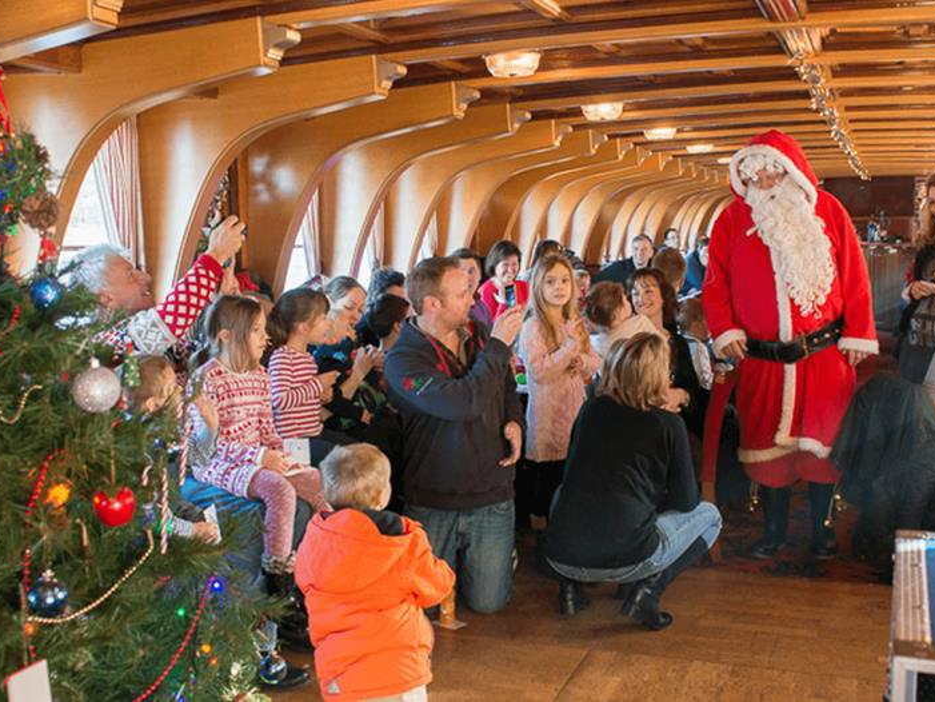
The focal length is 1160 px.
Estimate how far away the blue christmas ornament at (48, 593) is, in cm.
198.3
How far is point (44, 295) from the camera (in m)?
2.05
